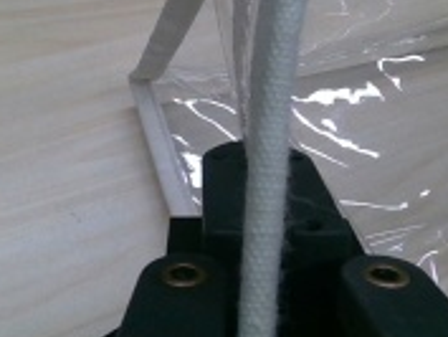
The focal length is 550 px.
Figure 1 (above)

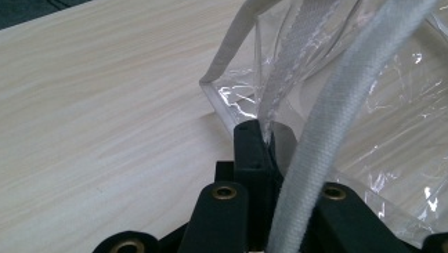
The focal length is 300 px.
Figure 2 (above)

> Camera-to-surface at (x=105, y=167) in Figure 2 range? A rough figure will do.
24 centimetres
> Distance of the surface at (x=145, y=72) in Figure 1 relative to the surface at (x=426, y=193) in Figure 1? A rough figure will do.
14 centimetres
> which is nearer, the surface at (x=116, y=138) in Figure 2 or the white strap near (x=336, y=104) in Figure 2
The white strap near (x=336, y=104) in Figure 2
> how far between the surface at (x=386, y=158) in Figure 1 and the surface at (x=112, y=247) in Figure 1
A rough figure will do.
13 centimetres
